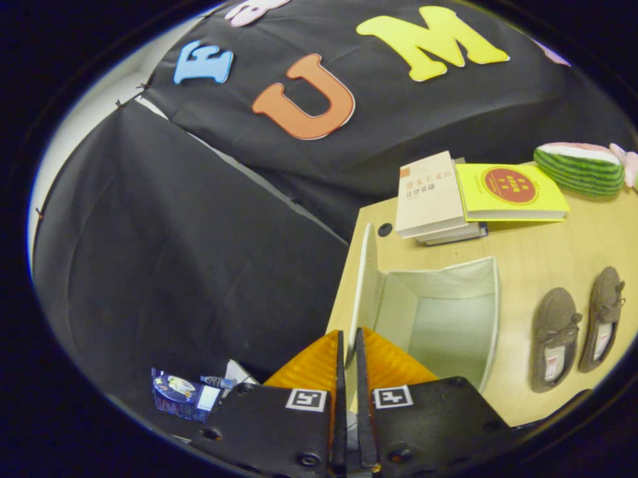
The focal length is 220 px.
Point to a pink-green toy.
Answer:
(634,169)

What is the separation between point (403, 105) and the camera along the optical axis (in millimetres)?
480

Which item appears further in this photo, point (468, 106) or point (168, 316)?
point (168, 316)

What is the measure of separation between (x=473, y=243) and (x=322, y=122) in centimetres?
60.8

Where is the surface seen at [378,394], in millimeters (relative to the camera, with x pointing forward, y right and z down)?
(60, 20, 68)

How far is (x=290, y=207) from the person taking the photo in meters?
0.929

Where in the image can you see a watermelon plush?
(581, 169)

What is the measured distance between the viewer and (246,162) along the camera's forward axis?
857mm

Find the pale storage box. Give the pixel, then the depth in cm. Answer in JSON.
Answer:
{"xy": [444, 318], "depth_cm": 38.1}

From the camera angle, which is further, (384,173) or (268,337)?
(268,337)

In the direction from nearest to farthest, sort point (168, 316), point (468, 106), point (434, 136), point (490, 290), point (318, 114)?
point (490, 290) < point (468, 106) < point (434, 136) < point (318, 114) < point (168, 316)

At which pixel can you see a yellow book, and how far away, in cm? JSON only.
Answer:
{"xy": [510, 190], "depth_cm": 32.4}

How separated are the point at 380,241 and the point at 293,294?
1.637ft

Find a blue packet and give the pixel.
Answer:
(179,396)

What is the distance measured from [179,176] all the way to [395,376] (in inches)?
37.86

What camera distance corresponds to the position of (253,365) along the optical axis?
86.7 centimetres

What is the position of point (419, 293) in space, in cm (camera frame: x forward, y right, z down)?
(42.4, 21.7, 13.7)

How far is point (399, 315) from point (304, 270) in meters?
0.627

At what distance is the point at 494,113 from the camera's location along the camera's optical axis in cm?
35.8

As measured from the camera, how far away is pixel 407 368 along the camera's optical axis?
3.22 inches

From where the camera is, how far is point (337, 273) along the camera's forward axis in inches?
41.11

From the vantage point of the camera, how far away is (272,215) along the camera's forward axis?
89.6 cm
